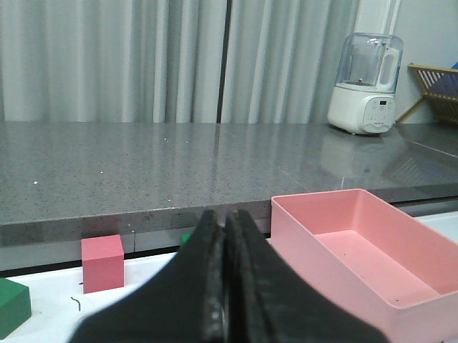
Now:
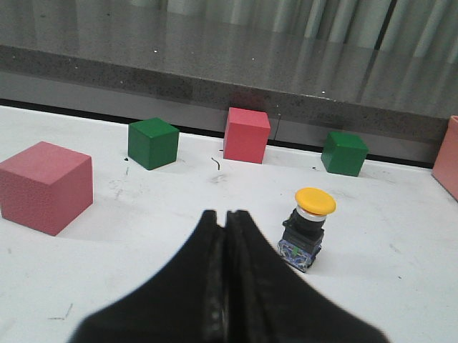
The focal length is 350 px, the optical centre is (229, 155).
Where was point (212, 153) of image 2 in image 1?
[72, 291]
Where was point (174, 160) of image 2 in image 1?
[30, 315]
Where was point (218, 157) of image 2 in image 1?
[78, 294]
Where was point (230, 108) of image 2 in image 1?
[83, 241]
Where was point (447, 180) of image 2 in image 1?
[281, 250]
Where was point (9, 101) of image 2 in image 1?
out of view
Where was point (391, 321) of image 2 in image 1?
out of view
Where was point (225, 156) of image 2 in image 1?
[85, 291]
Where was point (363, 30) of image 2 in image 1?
[204, 109]
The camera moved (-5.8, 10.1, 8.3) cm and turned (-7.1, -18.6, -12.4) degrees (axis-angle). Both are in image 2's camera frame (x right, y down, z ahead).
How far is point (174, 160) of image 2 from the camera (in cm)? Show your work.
Match in image 1: (30, 315)
Lens distortion: small
With the camera's turn undone = (30, 315) rotated by (7.1, 18.6, 12.4) degrees = (145, 222)
Disparity in y = 222 − 160 = 62 px
Pixels from centre = 222 − 155 = 67 px
Depth = (focal length × move down − pixels from centre × move ahead) ÷ disparity = (350 × 10.1 − 67 × 8.3) ÷ 62 = (3535 − 556.1) ÷ 62 = 2978.9 ÷ 62 = 48.0 cm
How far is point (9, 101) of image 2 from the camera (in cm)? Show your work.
Match in image 1: out of view, so can't triangulate
Depth by eye ≈ 55.6 cm
